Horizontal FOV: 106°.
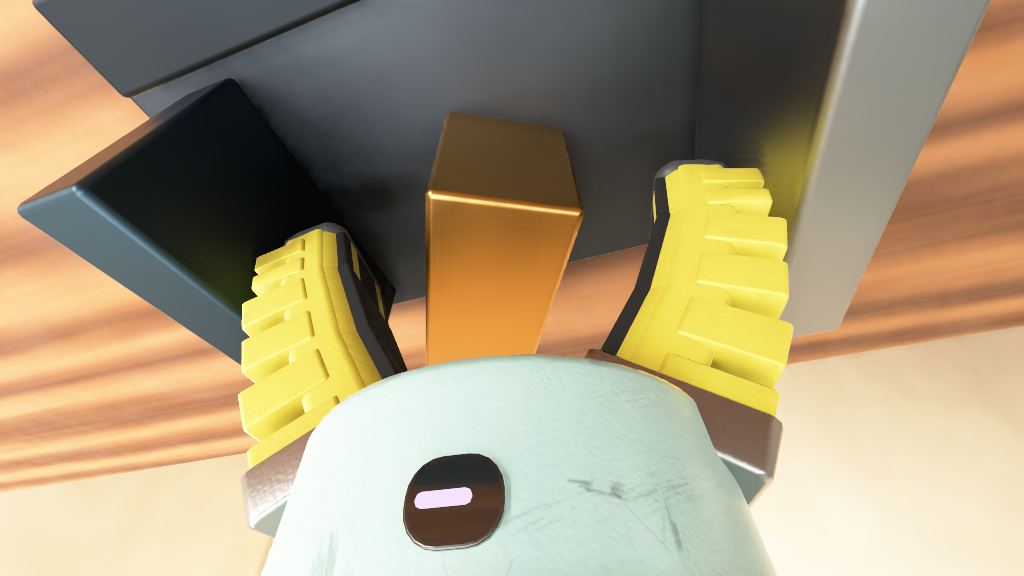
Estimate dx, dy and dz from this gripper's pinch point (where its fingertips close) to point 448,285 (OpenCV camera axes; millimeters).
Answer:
(-17, 12, -2)

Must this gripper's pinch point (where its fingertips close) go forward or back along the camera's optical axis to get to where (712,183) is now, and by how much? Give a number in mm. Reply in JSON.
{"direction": "back", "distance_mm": 24}

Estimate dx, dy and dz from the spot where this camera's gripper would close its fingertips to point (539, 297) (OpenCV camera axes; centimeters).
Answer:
(1.1, 1.5, 0.2)

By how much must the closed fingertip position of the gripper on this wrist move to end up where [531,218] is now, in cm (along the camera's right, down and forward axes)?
(0.7, -0.5, -1.9)

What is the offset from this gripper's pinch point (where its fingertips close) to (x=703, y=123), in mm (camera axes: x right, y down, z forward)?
(63, -40, 6)

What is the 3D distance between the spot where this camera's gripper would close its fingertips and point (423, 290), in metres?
0.08

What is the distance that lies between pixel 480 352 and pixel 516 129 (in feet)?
0.25

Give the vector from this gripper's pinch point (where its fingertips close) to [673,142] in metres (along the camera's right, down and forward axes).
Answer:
(0.059, -0.039, 0.019)

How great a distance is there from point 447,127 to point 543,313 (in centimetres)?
6.4

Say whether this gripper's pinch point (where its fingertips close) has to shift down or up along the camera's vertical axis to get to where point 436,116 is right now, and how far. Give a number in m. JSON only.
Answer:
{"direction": "up", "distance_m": 0.044}

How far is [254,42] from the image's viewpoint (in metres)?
0.10

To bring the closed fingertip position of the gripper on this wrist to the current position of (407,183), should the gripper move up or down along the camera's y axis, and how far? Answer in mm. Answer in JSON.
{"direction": "up", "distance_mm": 27}

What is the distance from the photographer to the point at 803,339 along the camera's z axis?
252 mm

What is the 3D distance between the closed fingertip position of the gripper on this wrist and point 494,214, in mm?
21

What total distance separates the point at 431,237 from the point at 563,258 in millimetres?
36

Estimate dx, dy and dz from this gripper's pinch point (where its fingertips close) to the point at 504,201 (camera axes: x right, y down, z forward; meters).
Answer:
(0.000, -0.009, -0.022)

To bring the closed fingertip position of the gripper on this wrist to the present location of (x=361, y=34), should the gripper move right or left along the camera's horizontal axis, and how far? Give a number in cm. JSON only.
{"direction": "left", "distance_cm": 4.1}

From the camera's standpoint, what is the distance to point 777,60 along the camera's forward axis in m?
0.08

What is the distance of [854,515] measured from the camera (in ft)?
4.00

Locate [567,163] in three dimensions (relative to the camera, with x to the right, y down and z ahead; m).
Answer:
(0.016, -0.036, 0.114)
